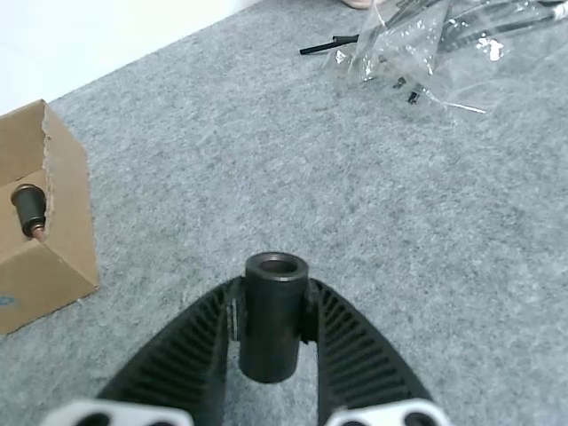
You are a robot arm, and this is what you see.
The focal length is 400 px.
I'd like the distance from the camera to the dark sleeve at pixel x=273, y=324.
4.9 inches

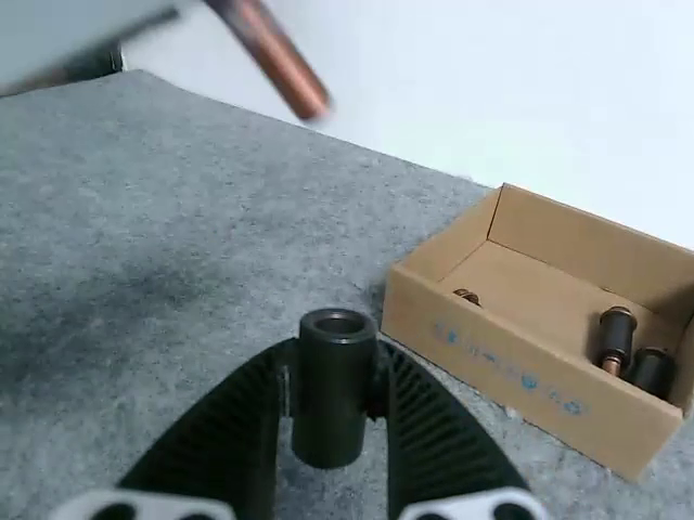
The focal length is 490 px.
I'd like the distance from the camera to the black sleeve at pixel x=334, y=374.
4.6 inches

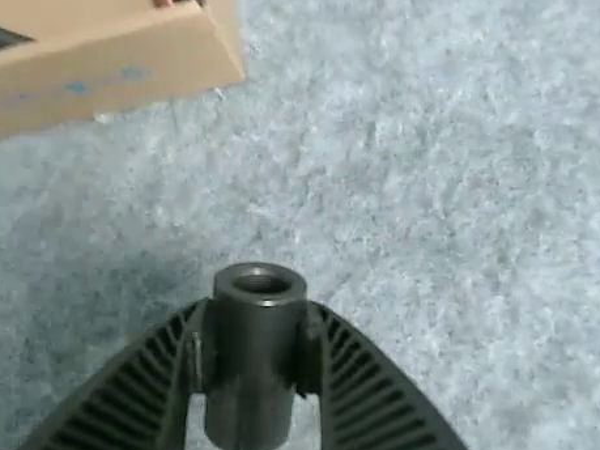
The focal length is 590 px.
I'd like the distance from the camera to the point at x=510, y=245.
8.0 inches

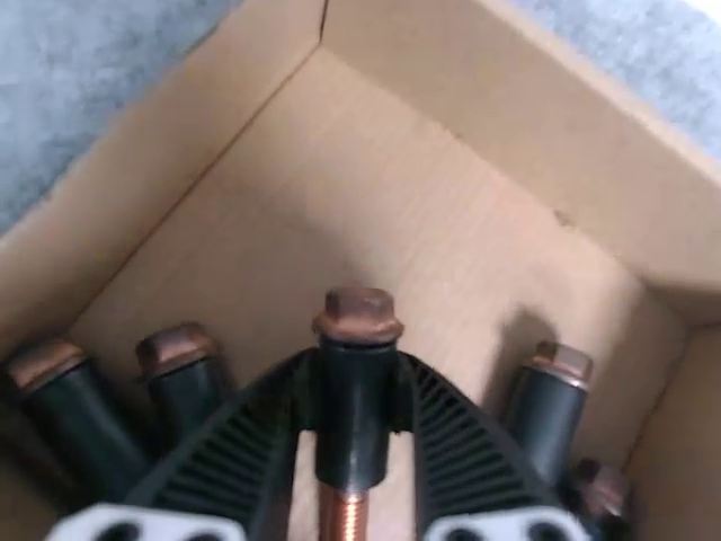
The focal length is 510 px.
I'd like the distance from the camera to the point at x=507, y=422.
5.5 inches

